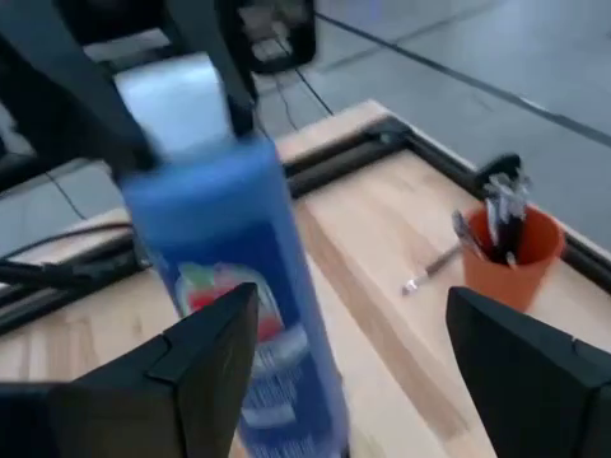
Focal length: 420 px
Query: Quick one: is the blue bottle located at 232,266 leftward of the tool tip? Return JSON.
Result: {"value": true}
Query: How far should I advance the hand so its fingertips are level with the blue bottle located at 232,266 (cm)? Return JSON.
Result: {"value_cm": 1.8}
